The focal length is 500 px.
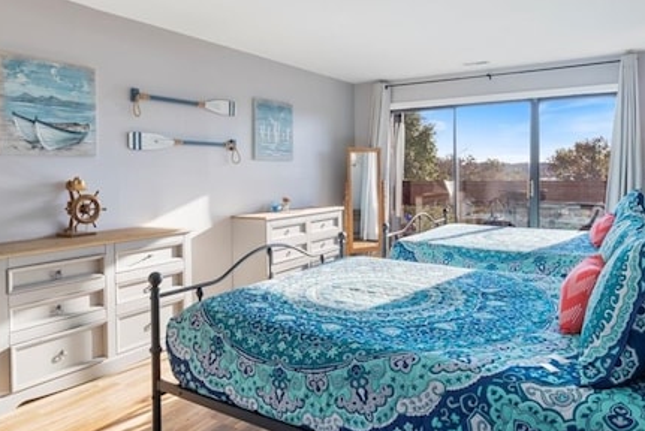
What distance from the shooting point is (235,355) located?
2031 millimetres

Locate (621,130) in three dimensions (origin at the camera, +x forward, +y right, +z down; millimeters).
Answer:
(4742, 2965, -839)

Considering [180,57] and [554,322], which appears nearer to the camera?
[554,322]

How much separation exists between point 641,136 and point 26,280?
528cm

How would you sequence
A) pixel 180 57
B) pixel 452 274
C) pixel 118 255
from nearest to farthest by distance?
pixel 452 274 < pixel 118 255 < pixel 180 57

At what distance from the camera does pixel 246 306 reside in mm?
2220

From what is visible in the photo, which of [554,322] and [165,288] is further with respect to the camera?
[165,288]

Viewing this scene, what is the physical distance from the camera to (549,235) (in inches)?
165

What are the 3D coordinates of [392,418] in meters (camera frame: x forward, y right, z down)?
(1.61, 0.23, 0.64)

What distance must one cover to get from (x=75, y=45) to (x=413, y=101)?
153 inches

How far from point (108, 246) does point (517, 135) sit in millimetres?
4420

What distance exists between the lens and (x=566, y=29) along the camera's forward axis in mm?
3920

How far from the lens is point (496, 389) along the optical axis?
1.43m

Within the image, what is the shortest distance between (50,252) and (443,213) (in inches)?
174

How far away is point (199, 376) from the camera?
217 cm

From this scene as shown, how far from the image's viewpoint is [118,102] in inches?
150

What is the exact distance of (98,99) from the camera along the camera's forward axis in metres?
3.65

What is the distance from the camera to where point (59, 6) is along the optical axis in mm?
3385

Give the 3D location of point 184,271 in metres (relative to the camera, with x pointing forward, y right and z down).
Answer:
(3.79, -1.03, 0.41)

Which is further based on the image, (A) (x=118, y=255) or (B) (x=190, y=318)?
(A) (x=118, y=255)

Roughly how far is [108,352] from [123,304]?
31cm

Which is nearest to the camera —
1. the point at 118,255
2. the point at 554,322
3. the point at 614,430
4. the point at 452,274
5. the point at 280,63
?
the point at 614,430

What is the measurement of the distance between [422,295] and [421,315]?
31 centimetres
